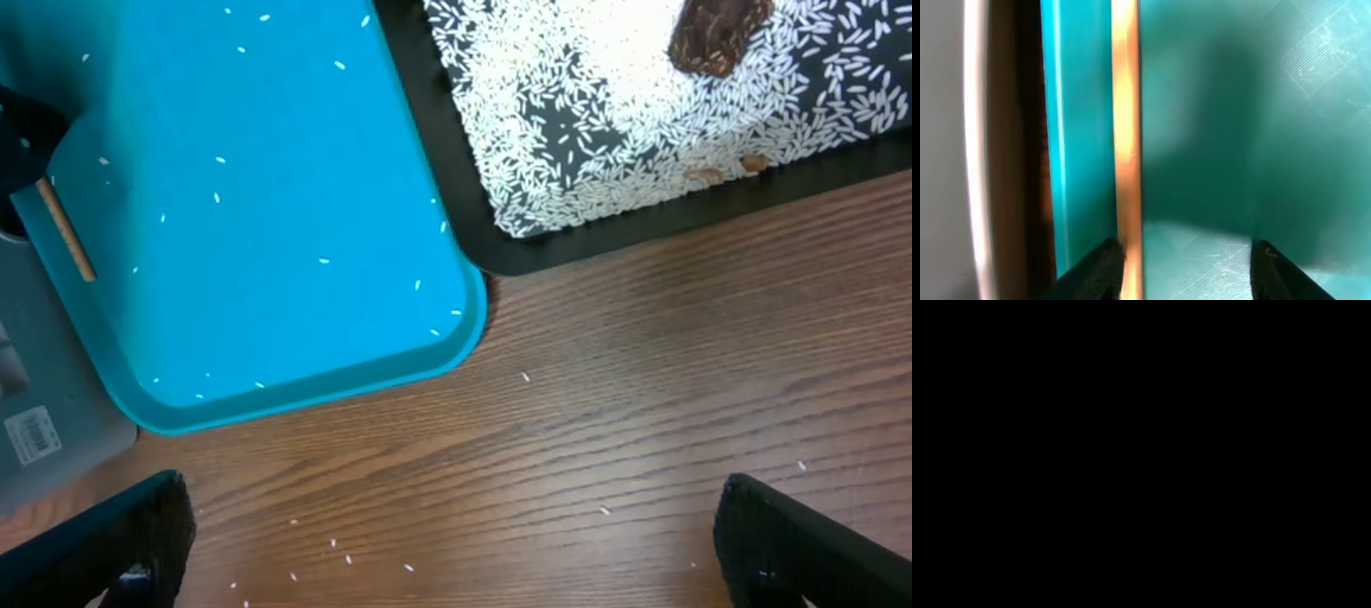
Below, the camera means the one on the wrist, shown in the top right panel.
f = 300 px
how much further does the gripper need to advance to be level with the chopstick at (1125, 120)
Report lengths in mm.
13 millimeters.
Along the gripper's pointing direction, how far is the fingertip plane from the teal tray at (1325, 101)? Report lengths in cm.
1.1 centimeters.
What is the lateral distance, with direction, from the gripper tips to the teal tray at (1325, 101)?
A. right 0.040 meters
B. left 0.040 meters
A
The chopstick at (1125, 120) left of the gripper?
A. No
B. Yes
B
